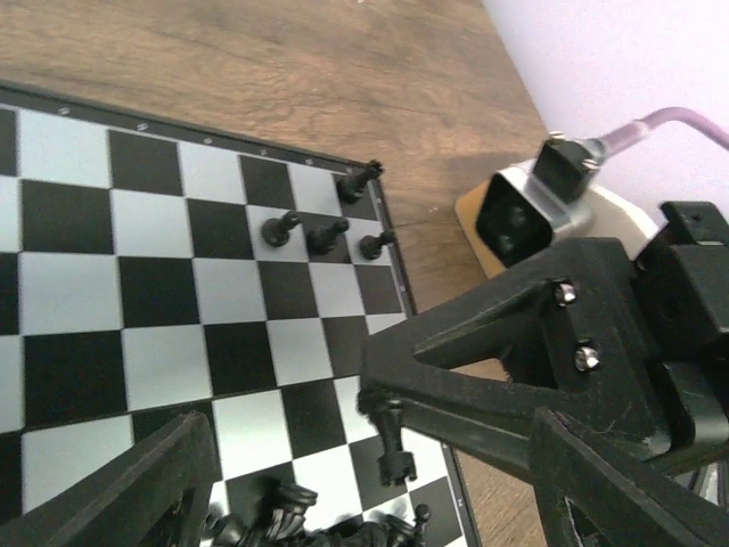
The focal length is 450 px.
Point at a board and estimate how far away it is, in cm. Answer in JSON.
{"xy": [150, 307], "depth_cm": 18.4}
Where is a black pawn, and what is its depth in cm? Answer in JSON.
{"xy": [275, 230], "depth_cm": 22.9}
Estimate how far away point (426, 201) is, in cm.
37.0
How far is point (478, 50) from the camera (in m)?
0.573
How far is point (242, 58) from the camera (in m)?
0.297
